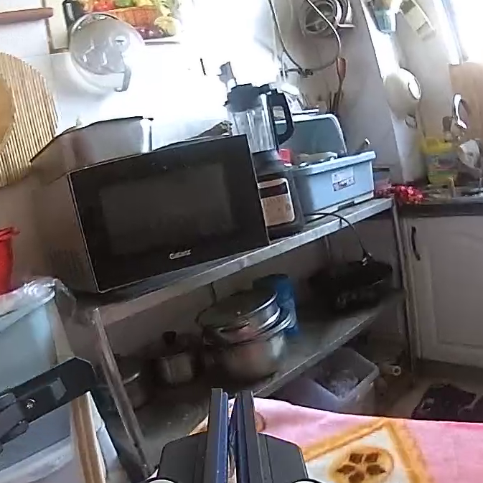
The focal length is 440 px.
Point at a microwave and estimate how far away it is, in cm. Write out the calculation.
Location: (136, 217)
Endpoints: (134, 154), (167, 273)
Size in pixels = √((167 − 134)² + (273 − 154)²) = 123 px
Real size ≈ 25.5 cm
Depth = focal length × real size ÷ size in pixels = 440 × 25.5 ÷ 123 = 91.2 cm
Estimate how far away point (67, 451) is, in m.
0.85
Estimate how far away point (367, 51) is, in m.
1.60
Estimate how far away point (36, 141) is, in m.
1.06
